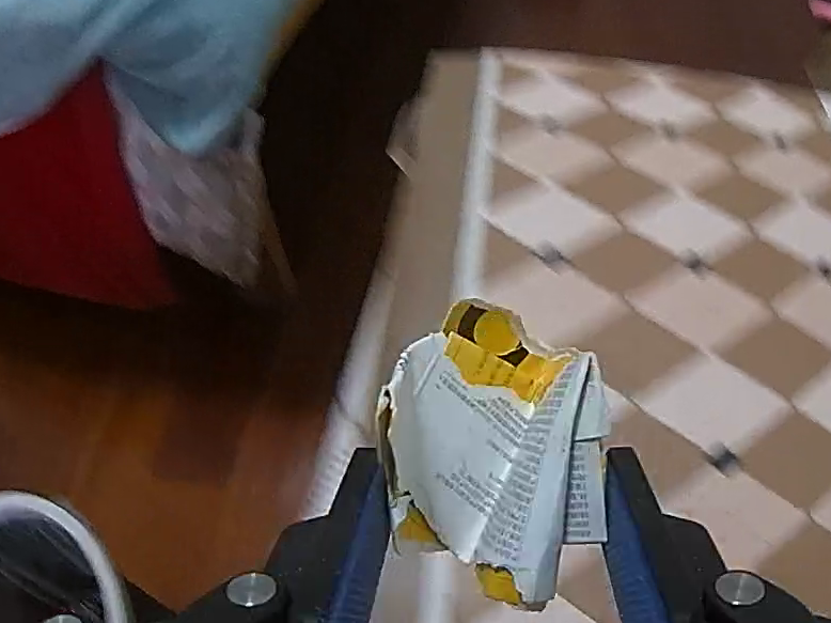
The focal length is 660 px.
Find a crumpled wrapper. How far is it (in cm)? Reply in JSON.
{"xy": [491, 465], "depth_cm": 12.7}
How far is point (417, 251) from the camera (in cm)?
37.2
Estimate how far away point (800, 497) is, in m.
0.278
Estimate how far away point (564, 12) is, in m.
1.393
